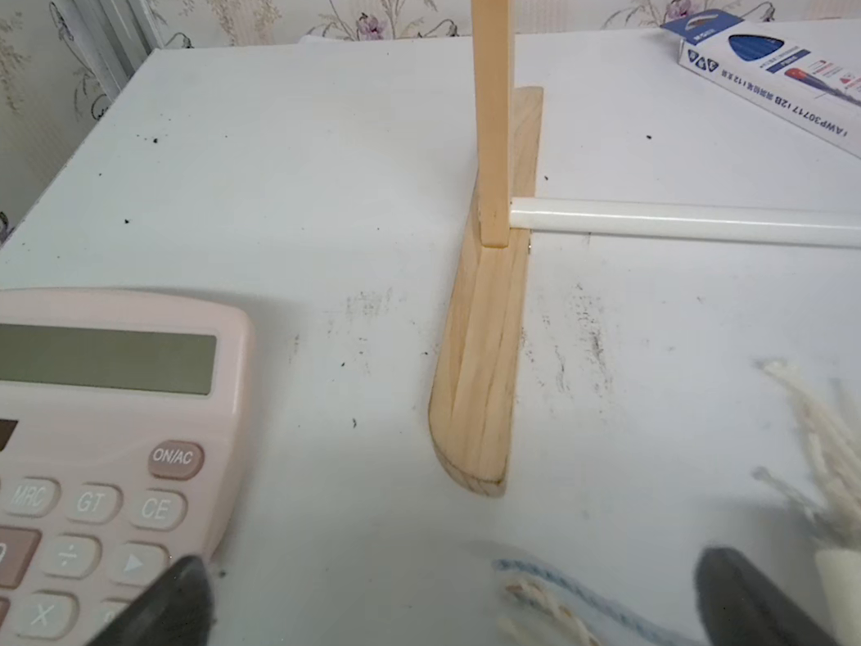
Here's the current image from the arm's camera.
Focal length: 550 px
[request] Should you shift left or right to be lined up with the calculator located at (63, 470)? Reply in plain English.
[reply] That's left.
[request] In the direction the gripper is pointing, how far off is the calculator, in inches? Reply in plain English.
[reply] The calculator is 2.7 in ahead.
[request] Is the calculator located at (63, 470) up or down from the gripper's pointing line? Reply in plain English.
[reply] The gripper should go down.
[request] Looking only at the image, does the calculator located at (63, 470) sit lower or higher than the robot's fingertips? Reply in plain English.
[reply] In the image, the calculator located at (63, 470) appears higher than the robot's fingertips.
